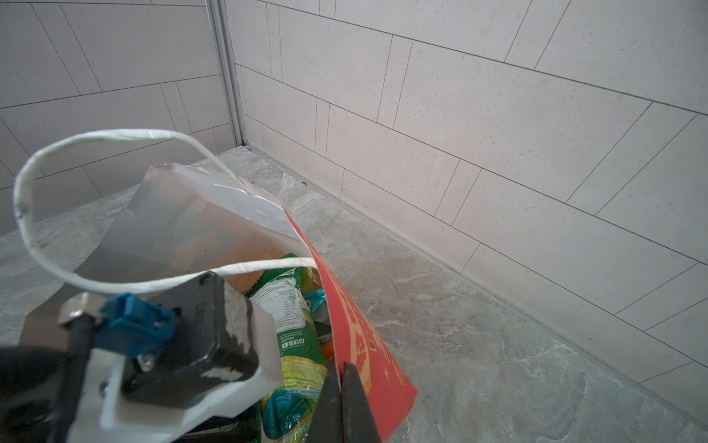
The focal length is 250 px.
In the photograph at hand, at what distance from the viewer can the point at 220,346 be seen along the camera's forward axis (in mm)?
83

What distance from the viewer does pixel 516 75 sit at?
0.330 metres

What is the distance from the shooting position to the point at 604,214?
0.341 meters

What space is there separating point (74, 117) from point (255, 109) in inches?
14.80

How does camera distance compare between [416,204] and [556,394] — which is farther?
[416,204]

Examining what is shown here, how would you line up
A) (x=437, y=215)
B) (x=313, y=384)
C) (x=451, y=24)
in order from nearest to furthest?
(x=313, y=384), (x=451, y=24), (x=437, y=215)

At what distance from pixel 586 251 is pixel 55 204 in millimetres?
1020

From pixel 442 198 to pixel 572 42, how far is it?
25.0 cm

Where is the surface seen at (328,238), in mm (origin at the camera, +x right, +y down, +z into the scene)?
(-28, 2, 537)

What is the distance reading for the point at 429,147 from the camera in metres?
0.449

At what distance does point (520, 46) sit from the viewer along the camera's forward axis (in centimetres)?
31.5

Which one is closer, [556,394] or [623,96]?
[623,96]

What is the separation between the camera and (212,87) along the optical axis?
0.677 m

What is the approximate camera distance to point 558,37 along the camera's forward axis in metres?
0.292

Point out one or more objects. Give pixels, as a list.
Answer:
- bag (356, 326)

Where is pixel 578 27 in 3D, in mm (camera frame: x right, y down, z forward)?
(266, -221, 280)

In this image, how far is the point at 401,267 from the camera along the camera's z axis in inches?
19.88

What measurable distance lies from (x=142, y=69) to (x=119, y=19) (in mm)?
82
